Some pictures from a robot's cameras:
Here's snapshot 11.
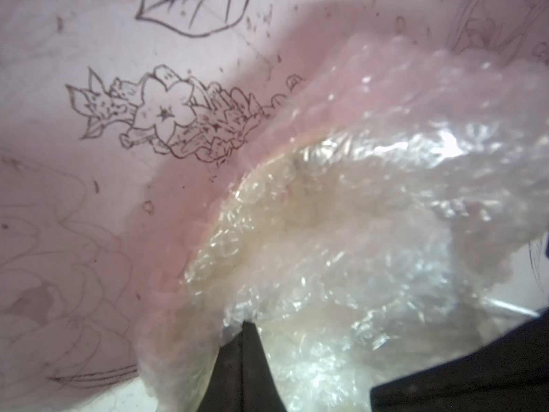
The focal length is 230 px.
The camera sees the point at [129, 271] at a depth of 3.0 inches.
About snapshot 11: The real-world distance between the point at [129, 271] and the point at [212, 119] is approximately 2.3 inches.
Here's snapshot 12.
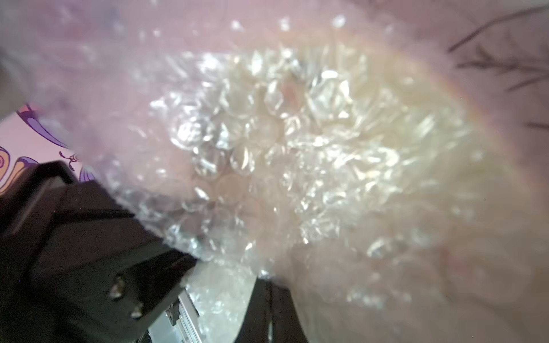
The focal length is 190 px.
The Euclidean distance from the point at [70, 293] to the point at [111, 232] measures 0.7 inches.
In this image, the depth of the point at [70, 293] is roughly 2.4 inches.
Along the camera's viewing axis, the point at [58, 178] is 3.5 inches out.
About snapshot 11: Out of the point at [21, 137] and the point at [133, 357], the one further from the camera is the point at [133, 357].
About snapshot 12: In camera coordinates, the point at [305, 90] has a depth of 2.3 inches.
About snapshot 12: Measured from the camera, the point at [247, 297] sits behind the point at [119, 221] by 1.5 inches.
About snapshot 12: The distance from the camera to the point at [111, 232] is 2.8 inches.
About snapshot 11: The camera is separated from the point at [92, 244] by 2.7 inches.
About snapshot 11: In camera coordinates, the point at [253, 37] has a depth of 3.2 inches.
